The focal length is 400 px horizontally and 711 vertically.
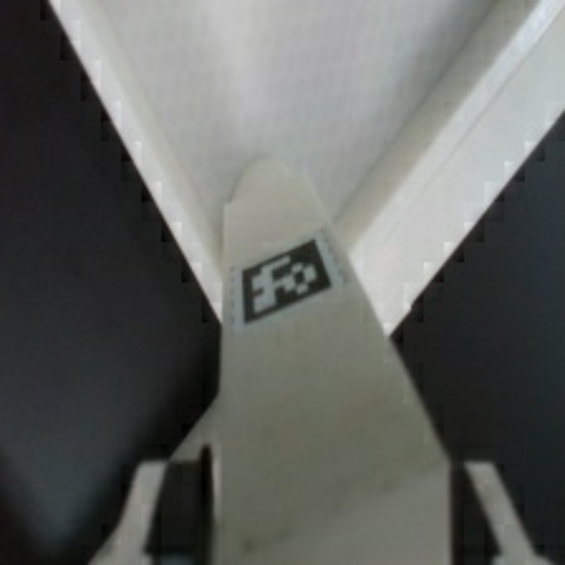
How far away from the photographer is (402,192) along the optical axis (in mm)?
154

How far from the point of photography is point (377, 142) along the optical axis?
17.5 cm

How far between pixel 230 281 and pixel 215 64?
71mm

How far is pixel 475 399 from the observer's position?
0.706 feet

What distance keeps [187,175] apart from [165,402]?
0.064 meters

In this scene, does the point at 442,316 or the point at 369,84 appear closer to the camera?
the point at 369,84

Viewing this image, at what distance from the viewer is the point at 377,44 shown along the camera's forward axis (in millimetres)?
167

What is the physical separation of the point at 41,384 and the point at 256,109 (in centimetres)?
11.8

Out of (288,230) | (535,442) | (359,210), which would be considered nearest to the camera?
(288,230)

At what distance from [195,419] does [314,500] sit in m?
0.143

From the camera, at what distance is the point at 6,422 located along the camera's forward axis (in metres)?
0.180

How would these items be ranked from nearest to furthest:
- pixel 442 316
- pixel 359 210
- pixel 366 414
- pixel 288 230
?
pixel 366 414 < pixel 288 230 < pixel 359 210 < pixel 442 316

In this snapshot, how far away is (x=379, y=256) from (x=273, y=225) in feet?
0.172

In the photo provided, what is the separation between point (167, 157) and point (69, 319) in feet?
0.216

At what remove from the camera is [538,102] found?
0.155 metres

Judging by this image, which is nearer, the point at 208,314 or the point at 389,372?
the point at 389,372

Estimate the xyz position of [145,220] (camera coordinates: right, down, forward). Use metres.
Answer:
(-0.061, -0.014, 0.171)

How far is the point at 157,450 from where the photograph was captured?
19.4 cm

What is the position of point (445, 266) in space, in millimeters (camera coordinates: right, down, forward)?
(78, -3, 197)

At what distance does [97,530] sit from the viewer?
19.8 centimetres

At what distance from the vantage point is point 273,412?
0.242 ft

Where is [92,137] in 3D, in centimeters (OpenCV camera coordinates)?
(-7.8, -3.2, 16.1)
